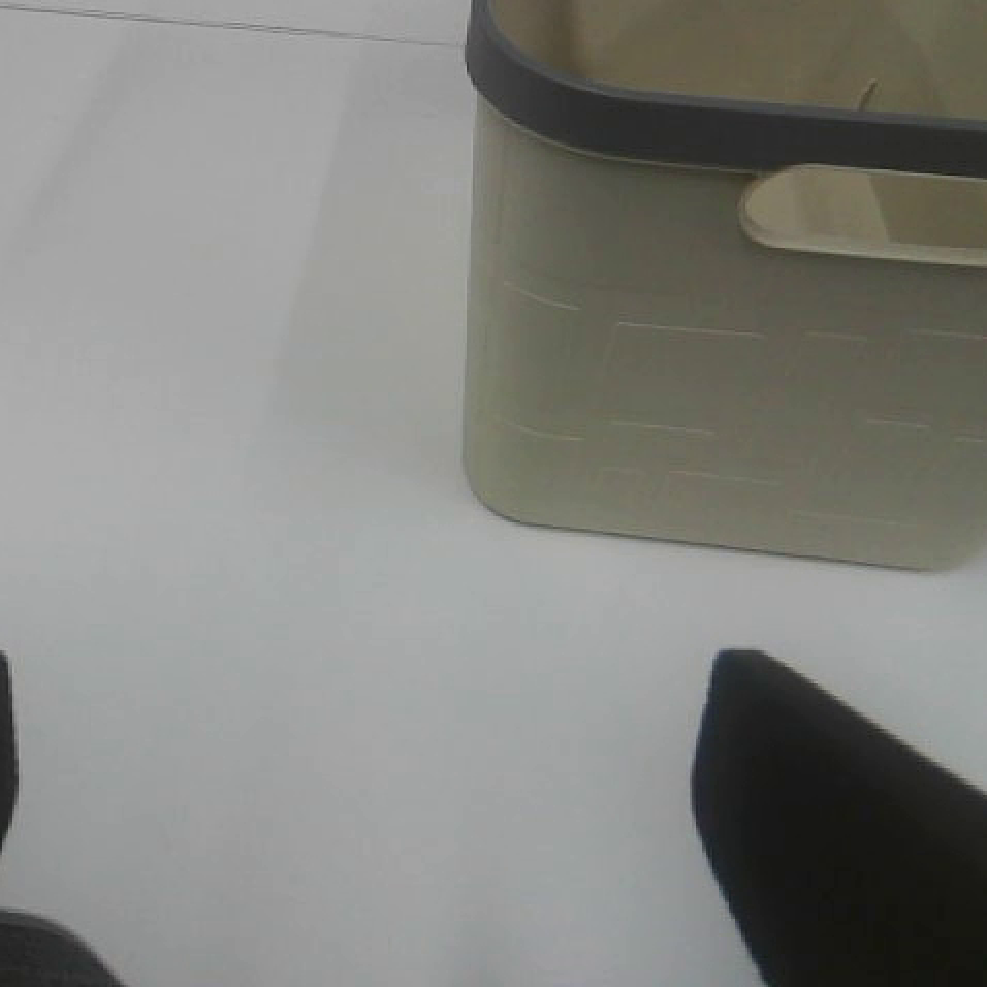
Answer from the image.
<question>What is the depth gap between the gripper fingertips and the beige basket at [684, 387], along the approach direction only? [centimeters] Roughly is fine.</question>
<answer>23 cm</answer>
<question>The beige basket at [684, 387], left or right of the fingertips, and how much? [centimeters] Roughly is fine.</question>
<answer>12 cm to the right</answer>
